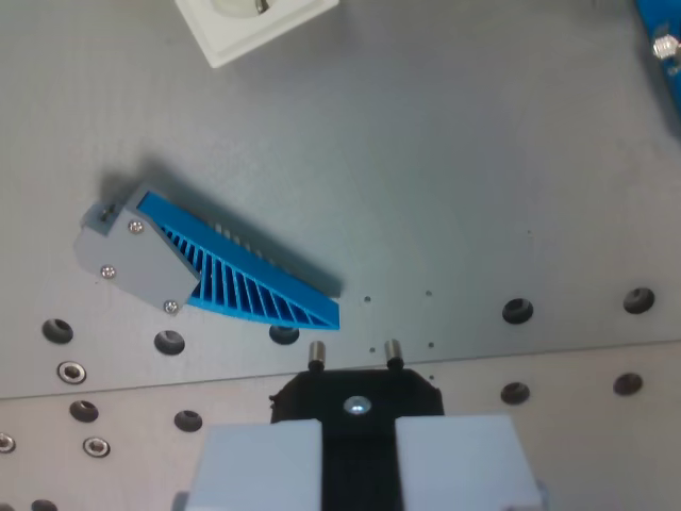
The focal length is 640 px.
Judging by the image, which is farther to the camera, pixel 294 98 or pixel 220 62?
pixel 294 98

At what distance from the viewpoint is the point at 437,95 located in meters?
0.331

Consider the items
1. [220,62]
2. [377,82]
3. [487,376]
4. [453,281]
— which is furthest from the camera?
[487,376]

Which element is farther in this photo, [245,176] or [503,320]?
[503,320]

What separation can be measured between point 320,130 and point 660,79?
17.5cm

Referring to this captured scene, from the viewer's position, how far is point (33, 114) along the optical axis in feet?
1.091

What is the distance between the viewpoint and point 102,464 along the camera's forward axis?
440 millimetres

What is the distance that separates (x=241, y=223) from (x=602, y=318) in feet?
0.736

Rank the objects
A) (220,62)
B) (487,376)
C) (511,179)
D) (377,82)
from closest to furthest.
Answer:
(220,62) → (377,82) → (511,179) → (487,376)

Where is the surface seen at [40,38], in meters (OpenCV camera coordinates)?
(-0.147, -0.109, 0.316)

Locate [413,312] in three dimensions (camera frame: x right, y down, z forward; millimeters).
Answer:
(42, 31, 388)

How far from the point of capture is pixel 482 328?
394 millimetres

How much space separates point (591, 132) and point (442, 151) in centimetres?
7.8

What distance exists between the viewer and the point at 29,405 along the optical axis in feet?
1.364

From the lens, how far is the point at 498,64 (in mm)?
325

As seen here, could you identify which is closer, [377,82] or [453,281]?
[377,82]

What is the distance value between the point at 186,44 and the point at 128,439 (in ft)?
0.849

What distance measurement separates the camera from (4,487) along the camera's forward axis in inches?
17.62

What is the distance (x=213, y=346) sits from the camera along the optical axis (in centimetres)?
39.8

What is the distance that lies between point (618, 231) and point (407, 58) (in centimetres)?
15.7

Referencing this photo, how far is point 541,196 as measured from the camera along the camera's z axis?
0.357 meters

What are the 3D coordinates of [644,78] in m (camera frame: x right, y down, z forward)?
(0.153, -0.093, 0.330)

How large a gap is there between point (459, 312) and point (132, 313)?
19.6cm
